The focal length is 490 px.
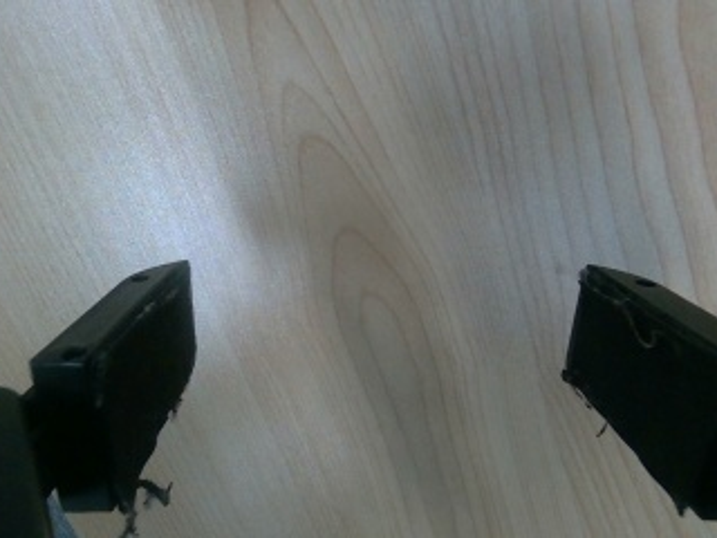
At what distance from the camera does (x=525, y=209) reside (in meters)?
0.152

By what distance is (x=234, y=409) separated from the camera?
0.158 metres

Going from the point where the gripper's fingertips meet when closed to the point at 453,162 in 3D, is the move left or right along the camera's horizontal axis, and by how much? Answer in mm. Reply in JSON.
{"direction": "right", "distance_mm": 25}

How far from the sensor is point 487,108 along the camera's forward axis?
14.4 centimetres

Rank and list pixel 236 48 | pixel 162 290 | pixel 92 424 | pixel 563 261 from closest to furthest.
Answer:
pixel 92 424
pixel 162 290
pixel 236 48
pixel 563 261

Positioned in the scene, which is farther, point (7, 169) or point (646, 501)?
point (646, 501)

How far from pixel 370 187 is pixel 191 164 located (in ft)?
0.174

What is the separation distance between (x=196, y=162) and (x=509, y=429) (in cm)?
13.5

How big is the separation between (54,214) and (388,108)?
103 mm

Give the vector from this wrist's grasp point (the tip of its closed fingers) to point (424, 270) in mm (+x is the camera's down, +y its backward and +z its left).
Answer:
(-6, -41, -18)

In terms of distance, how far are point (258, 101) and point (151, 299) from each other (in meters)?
0.078

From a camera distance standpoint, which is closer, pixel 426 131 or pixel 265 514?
pixel 426 131

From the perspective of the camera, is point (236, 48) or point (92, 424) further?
point (236, 48)

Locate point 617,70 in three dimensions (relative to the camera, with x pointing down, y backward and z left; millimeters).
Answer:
(-58, -145, -75)

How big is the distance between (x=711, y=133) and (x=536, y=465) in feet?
0.396

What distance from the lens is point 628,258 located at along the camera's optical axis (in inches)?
6.28

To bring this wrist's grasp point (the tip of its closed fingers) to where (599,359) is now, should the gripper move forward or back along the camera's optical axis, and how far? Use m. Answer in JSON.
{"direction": "back", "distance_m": 0.020}

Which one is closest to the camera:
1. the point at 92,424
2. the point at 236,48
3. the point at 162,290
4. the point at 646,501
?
the point at 92,424

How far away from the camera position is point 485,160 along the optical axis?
0.148 m

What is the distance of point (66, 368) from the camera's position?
6.2 centimetres

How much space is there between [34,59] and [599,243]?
17.5cm

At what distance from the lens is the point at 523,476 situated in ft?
0.574

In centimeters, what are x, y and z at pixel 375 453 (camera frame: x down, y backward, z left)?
(6.3, -16.7, -0.6)

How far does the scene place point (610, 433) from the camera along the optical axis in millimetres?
174

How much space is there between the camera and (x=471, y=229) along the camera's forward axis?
6.00 inches

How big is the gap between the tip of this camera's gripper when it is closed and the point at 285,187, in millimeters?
50

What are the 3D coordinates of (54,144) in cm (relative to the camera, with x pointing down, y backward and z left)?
(-3.6, -13.5, 8.7)
